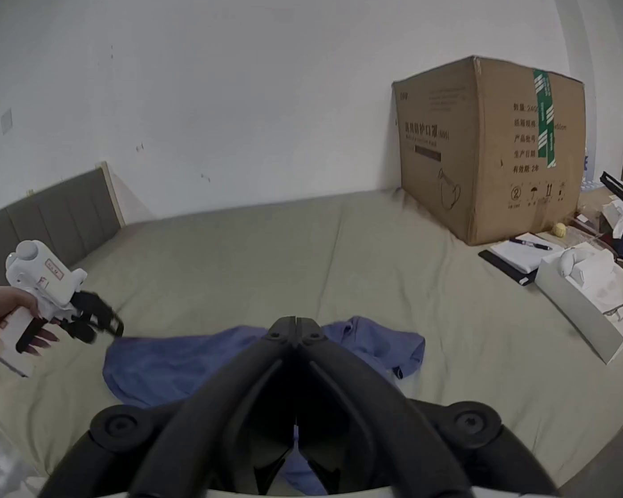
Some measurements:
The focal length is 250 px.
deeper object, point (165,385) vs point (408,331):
point (408,331)
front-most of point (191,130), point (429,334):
point (429,334)
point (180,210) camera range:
1.163 metres
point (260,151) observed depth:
1.049 metres
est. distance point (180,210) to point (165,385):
1.040 metres
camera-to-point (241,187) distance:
1.124 metres
